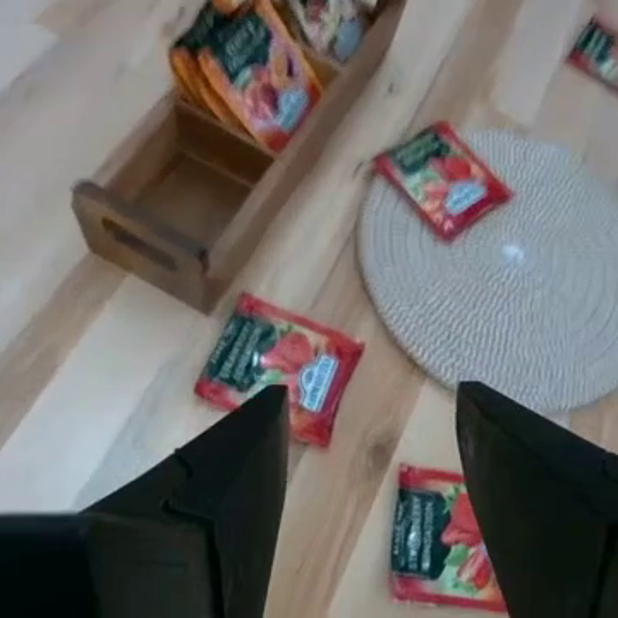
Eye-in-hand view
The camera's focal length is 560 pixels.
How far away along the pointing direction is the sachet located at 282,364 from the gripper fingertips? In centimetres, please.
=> approximately 18cm
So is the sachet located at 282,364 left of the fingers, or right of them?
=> left
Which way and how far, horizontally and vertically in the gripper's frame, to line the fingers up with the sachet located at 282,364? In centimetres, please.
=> left: 3cm / down: 7cm
